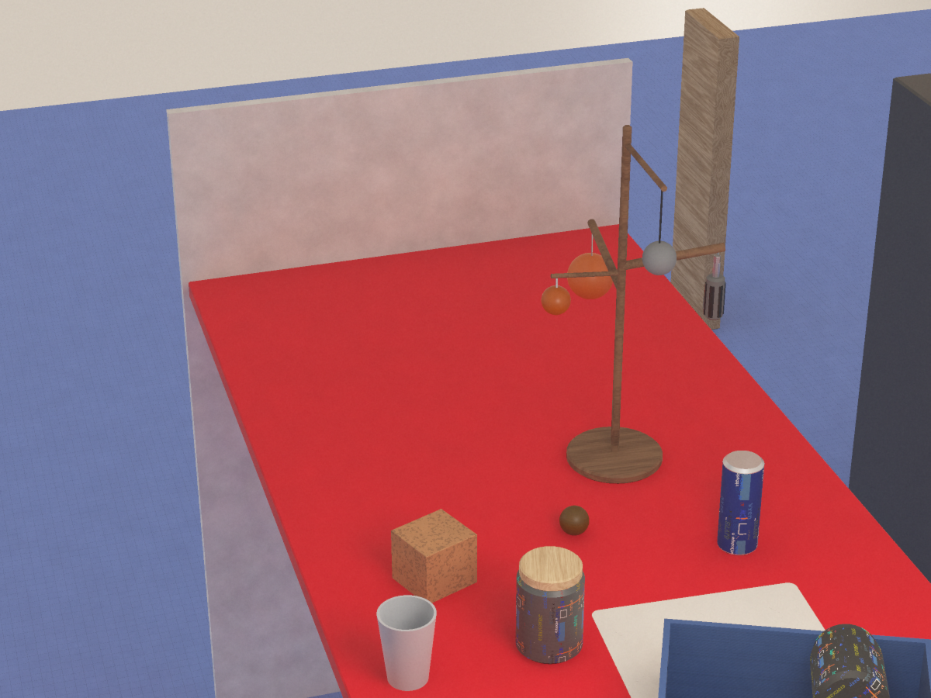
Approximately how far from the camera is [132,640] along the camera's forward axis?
3.885 m

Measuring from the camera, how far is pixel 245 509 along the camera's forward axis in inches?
137.33

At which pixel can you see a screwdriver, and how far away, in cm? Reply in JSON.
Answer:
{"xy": [714, 291], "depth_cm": 264.0}

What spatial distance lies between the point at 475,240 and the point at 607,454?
733mm

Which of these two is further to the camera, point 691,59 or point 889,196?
point 691,59

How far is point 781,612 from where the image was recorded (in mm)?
2441

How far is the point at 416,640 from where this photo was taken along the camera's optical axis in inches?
89.18

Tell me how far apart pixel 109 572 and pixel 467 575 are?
1782mm

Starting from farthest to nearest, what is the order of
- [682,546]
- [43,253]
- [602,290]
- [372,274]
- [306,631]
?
[43,253], [306,631], [372,274], [602,290], [682,546]

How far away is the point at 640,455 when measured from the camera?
2739mm

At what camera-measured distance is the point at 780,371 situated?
4.823 meters

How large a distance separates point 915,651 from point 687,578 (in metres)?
0.381

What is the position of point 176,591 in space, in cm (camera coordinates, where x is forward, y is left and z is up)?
(403.0, 59.7, -50.1)

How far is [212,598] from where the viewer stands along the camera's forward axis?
140.04 inches

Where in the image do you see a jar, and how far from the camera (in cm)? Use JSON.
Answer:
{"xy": [847, 665], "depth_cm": 206.5}

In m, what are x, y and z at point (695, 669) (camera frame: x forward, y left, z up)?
(2.252, -0.265, -0.370)

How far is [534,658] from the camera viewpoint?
234.7 centimetres

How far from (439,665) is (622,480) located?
1.542 ft

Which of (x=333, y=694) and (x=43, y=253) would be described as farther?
(x=43, y=253)
